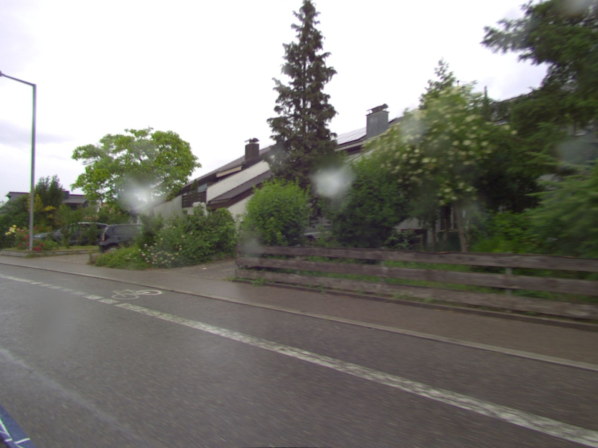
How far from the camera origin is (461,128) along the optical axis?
7.78 meters

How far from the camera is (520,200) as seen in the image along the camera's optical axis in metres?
10.7

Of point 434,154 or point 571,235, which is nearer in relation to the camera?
point 571,235

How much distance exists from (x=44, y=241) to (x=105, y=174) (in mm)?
4398

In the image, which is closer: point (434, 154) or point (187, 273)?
point (434, 154)

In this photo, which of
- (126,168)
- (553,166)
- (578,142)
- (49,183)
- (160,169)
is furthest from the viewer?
(49,183)

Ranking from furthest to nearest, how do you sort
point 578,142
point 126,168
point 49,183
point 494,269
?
point 49,183
point 126,168
point 578,142
point 494,269

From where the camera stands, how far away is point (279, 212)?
29.8 feet

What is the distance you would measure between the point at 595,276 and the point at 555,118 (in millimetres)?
3698

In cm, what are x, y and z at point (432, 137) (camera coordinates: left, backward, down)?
(-280, -788, -176)

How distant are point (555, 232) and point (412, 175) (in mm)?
3066

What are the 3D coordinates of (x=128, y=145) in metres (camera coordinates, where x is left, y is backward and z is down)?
(9.57, -20.63, -4.29)

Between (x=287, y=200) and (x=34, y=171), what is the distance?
15.4 metres

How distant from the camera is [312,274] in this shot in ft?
25.4

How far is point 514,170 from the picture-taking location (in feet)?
28.2

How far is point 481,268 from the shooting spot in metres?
6.52

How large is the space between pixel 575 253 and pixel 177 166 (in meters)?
19.6

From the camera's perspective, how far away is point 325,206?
348 inches

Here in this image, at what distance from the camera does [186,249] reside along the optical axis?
41.1ft

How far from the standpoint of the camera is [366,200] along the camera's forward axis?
8.05 meters

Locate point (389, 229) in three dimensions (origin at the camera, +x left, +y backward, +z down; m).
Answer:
(-2.12, -8.83, 0.13)

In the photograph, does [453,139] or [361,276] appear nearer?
[361,276]

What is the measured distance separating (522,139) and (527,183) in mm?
2967
